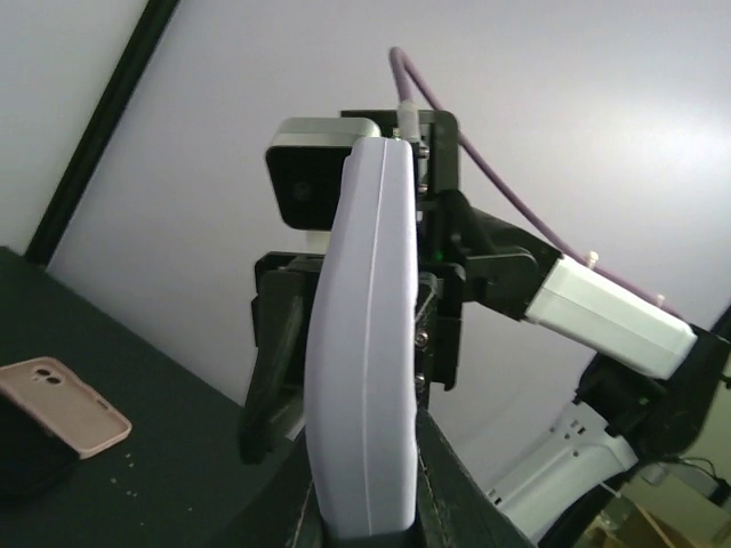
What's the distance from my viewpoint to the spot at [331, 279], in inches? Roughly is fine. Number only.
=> 3
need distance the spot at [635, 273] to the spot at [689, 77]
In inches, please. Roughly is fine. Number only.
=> 11
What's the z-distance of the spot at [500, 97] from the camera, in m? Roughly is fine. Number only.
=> 0.68
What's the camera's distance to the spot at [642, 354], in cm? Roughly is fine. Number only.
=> 37
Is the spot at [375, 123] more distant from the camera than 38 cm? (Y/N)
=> N
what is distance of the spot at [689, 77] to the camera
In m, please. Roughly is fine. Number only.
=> 0.64
